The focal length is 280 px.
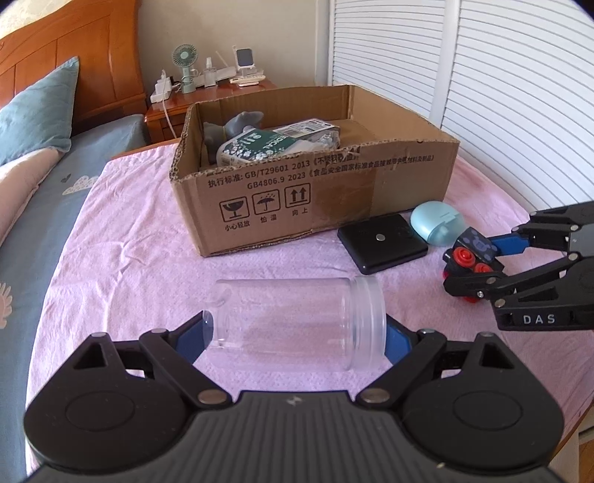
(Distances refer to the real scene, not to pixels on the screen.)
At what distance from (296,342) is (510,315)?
0.406 feet

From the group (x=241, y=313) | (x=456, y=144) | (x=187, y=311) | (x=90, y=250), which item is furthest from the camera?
(x=90, y=250)

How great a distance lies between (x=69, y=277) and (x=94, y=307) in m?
0.061

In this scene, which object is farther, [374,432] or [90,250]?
[90,250]

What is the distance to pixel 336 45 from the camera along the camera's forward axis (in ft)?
3.257

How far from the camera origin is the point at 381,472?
3.6cm

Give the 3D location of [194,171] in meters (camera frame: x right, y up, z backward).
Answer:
(-0.099, 0.077, -0.255)

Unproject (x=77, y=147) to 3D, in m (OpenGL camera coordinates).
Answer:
(-0.713, 0.335, -0.661)

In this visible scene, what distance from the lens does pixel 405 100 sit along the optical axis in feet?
2.376

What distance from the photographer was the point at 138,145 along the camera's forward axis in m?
0.721

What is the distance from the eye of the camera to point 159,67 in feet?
2.929

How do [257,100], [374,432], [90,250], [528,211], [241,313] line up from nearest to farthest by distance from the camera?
1. [374,432]
2. [241,313]
3. [90,250]
4. [257,100]
5. [528,211]

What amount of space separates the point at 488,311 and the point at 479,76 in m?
0.545

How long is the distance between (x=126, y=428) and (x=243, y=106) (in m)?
0.407

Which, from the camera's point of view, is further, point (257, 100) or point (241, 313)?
point (257, 100)

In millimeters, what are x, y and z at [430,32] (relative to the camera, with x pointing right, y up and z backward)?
(362, 575, -498)

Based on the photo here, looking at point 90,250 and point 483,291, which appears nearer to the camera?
point 483,291

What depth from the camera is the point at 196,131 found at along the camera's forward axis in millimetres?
314

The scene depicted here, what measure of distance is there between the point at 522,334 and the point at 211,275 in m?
0.259

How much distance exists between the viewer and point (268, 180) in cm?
18.8

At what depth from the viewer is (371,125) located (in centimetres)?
36.5

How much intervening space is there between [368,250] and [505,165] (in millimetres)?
477

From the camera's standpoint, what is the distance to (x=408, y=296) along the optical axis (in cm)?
19.4
